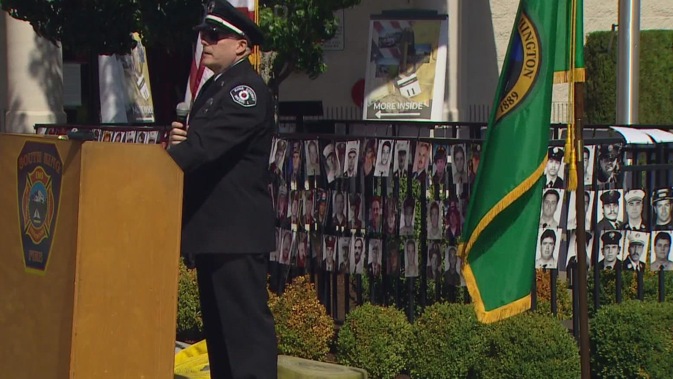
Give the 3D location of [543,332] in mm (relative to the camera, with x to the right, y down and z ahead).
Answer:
(1150, 792, 11336)

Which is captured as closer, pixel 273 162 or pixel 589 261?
pixel 589 261

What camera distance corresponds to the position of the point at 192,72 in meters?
16.1

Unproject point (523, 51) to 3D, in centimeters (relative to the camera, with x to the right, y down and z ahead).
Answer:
(83, -61, 908)

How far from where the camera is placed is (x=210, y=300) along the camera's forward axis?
9.12 meters

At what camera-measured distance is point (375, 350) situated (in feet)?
42.2

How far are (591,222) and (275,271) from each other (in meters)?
3.67

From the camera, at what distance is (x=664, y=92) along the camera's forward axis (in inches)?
1407

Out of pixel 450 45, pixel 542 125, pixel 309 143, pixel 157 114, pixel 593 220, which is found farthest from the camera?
pixel 157 114

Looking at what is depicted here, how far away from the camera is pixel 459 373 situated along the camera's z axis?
1185 centimetres

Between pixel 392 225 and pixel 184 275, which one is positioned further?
pixel 184 275

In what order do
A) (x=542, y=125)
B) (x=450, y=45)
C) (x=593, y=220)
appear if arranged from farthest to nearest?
(x=450, y=45)
(x=593, y=220)
(x=542, y=125)

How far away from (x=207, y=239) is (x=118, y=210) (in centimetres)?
89

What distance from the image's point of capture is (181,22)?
19.6m

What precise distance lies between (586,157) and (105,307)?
4688 millimetres

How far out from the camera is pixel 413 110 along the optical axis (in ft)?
89.0

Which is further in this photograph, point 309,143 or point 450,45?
point 450,45

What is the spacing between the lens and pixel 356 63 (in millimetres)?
37606

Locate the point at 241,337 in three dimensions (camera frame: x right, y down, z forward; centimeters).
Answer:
(-42, 65, 898)

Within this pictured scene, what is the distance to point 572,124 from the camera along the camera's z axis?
9104 mm

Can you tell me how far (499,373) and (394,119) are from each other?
15.8 meters

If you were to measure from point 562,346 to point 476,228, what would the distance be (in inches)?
91.7

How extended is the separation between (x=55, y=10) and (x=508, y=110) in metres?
13.0
